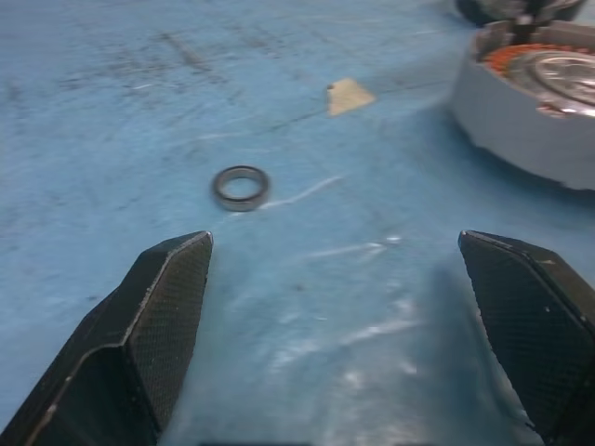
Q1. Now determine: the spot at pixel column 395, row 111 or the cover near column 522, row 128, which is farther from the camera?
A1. The spot at pixel column 395, row 111 is the farther one.

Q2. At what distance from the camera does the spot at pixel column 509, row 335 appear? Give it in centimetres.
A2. 8.3 centimetres.

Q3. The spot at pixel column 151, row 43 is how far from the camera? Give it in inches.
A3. Around 8.4 inches.

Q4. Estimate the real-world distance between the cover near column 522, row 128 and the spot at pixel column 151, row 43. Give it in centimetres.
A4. Straight line: 20.1 centimetres.

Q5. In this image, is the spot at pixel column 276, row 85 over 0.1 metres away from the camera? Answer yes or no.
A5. Yes.

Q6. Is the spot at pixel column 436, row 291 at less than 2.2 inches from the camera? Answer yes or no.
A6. No.

